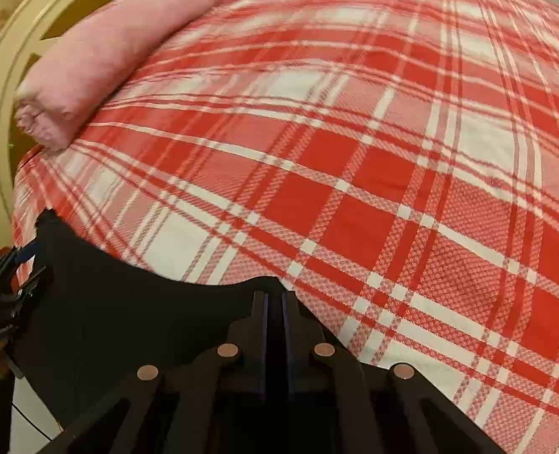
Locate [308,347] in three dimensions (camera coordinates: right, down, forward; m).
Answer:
(0.010, 0.040, 0.080)

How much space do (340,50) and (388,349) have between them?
25.6 cm

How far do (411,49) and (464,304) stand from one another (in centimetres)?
23.2

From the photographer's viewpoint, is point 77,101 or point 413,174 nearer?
point 413,174

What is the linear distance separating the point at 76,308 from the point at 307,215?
18.7 cm

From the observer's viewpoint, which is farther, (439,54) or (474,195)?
(439,54)

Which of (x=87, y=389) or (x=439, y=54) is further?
(x=439, y=54)

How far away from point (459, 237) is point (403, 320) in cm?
5.3

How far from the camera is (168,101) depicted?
10.82 inches

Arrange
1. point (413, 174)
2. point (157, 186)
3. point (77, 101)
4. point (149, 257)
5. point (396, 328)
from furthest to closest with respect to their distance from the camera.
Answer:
point (77, 101)
point (157, 186)
point (149, 257)
point (413, 174)
point (396, 328)

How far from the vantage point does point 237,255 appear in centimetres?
14.6

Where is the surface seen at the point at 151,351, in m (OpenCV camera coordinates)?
(-0.068, 0.066, 0.114)

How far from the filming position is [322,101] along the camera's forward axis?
0.181 m

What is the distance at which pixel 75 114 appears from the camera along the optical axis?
1.081 feet

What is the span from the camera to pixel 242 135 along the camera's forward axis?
0.191 meters

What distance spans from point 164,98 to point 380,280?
0.324 m

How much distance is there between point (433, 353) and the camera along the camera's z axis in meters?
0.093

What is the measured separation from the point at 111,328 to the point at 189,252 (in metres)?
0.076

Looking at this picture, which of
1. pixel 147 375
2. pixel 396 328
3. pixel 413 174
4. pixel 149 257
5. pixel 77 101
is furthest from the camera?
pixel 77 101

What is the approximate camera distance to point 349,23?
0.767 ft

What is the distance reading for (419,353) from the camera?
0.096m

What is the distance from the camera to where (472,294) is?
98 millimetres

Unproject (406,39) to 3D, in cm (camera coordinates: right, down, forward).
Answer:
(13.5, -19.6, 19.3)
